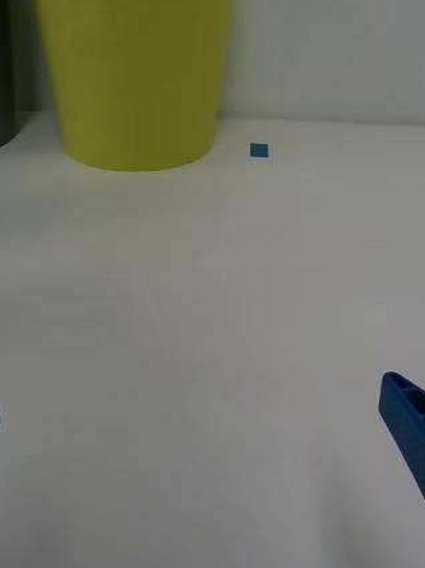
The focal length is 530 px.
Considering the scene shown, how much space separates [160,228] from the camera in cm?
41.0

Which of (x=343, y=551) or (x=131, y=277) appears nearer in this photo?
(x=343, y=551)

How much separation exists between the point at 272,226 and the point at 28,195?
20.8 centimetres

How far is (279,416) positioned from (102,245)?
18.7 cm

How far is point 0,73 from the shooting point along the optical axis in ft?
1.59

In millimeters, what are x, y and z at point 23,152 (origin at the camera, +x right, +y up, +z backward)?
(-191, 132, -516)

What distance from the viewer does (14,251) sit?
1.224 ft

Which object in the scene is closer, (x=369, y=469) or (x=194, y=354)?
(x=369, y=469)

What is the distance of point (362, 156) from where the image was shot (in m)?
0.55

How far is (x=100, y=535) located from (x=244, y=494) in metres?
0.06

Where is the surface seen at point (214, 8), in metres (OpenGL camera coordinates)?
(0.002, 0.237, -0.436)

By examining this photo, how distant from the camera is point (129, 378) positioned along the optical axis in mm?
282

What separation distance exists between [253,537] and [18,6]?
0.55 m

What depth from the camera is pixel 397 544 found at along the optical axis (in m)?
0.22

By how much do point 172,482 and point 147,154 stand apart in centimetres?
32.5

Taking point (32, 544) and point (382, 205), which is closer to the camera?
point (32, 544)

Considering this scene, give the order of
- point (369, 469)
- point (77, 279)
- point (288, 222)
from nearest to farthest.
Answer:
point (369, 469) < point (77, 279) < point (288, 222)

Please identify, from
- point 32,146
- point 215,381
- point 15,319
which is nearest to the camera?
point 215,381

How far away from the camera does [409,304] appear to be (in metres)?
0.35

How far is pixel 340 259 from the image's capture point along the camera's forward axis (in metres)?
0.39

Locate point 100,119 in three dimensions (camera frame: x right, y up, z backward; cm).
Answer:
(-10.1, 14.8, -46.0)

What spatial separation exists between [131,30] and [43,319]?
9.81 inches

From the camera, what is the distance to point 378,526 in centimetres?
22.5
